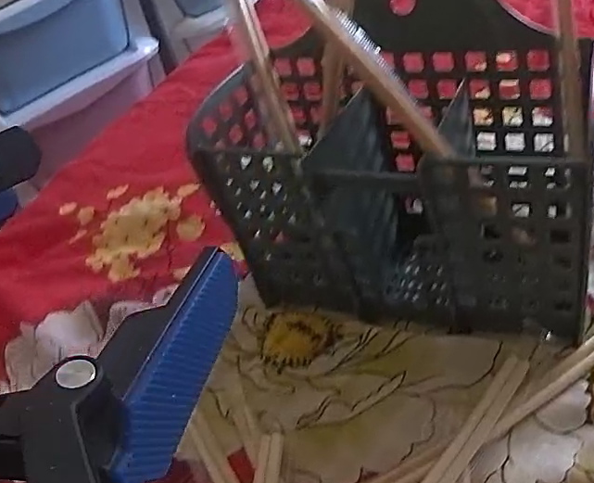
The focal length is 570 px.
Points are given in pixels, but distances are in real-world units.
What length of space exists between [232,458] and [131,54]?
2.654 ft

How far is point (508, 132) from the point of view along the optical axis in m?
0.248

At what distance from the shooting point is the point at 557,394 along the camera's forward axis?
21.7cm

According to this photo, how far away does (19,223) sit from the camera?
45.6 cm

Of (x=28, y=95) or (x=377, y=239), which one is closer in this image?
(x=377, y=239)

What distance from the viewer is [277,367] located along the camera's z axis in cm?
27.4

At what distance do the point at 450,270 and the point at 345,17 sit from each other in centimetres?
11.4

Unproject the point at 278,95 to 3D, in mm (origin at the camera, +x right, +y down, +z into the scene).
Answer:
(-10, -74, 286)

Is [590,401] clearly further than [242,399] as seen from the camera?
No

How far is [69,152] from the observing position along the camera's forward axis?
910mm

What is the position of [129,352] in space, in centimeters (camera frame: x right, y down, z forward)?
(-3.0, 2.0, 9.7)

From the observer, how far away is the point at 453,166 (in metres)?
0.195

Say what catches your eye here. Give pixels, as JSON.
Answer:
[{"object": "dark perforated utensil holder", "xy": [424, 227]}]

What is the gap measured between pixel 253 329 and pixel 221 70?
361 millimetres

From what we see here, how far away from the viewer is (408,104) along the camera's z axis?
189 mm

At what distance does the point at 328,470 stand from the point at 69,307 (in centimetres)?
20.7

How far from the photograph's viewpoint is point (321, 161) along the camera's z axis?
0.765 feet

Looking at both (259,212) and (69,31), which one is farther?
(69,31)
